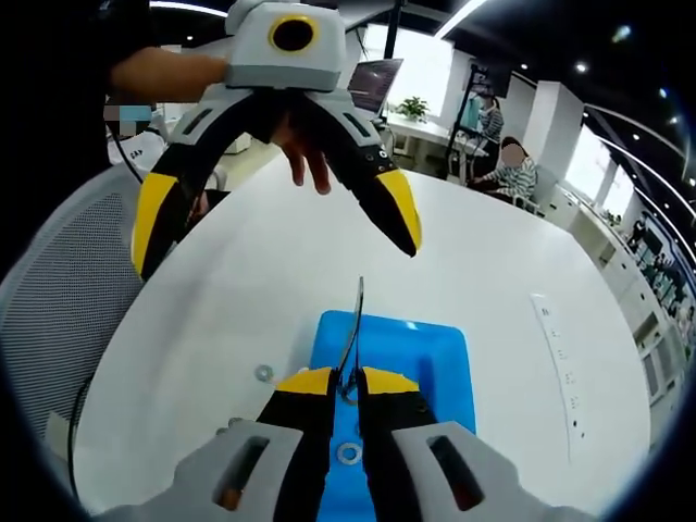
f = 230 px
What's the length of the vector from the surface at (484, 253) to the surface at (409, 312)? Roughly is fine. ~23 centimeters
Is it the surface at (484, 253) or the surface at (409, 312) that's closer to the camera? the surface at (409, 312)
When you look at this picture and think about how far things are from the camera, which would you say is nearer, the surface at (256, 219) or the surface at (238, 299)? the surface at (238, 299)
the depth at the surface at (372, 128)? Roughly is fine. ~13 centimeters
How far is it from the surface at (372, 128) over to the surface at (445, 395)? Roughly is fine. ~21 centimeters
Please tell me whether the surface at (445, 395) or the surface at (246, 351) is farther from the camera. the surface at (246, 351)
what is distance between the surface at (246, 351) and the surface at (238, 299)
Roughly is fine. ~6 centimeters
